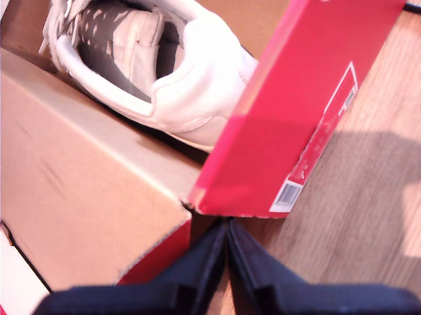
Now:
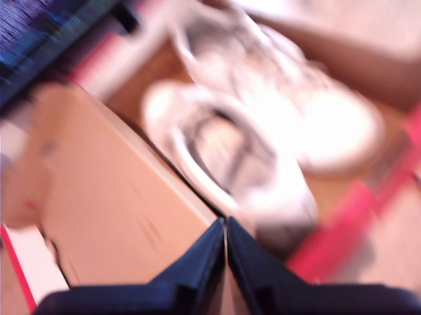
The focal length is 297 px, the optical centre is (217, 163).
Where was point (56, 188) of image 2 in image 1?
out of view
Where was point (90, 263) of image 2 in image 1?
[31, 234]
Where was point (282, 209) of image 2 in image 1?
[209, 95]
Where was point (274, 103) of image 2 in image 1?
out of view
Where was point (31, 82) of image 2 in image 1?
out of view
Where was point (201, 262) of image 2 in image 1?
on the gripper
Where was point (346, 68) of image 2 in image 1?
out of view
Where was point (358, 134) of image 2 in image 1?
out of view
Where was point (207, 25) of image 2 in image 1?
out of view
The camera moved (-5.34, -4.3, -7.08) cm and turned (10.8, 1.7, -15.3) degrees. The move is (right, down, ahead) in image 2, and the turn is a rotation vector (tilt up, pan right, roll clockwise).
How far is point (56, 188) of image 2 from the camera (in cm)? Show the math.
Same point in image 1: out of view, so can't triangulate
Estimated depth: about 38.7 cm
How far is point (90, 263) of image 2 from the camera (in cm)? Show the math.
Same point in image 1: (31, 234)
Lens distortion: small
With the camera's turn undone = (31, 234) rotated by (-10.8, -1.7, 15.3) degrees = (-12, 240)
Shift in x = -12 - 90 = -102 px
Pixels from centre = -12 - 217 = -229 px
Depth = (focal length * move right - pixels from centre * move ahead) / shift = (297 * (-5.34) - (-229) * (-7.08)) / (-102) = (-1585.98 - 1621.32) / (-102) = -3207.3 / (-102) = 31.4 cm
